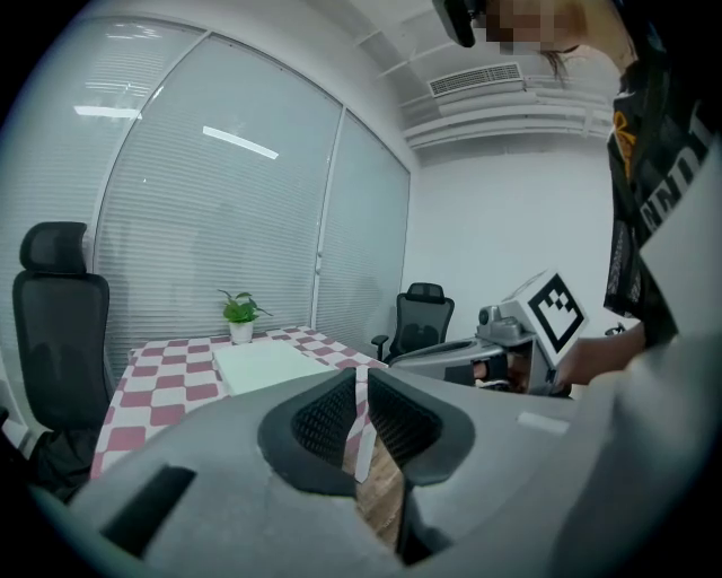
**I need the actual distance from the spot at pixel (433, 212) to the spot at pixel (281, 222), not the on-screen one.**
Looks like 159.2 cm.

**Find which of the spot at pixel (296, 140) and the spot at pixel (433, 212) lies farther from the camera.**
It's the spot at pixel (433, 212).

**Give me the direct distance from the spot at pixel (304, 344) to the spot at pixel (296, 140).**
About 112.9 cm apart.

